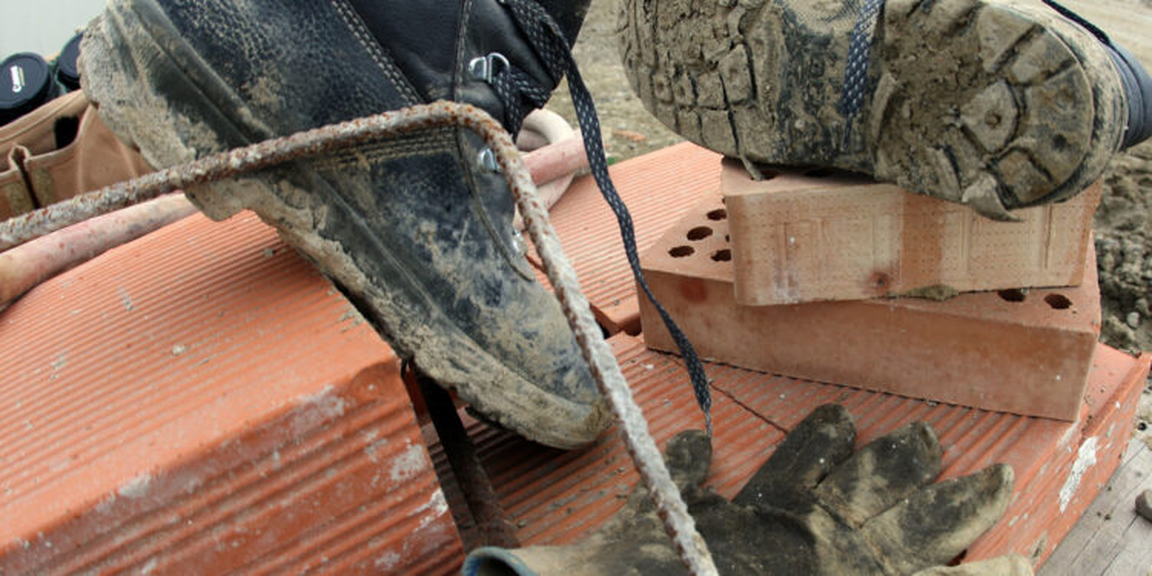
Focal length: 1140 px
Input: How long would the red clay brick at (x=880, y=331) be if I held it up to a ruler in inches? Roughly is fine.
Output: 9 inches.
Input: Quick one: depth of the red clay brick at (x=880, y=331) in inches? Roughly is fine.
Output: Maybe 24 inches.
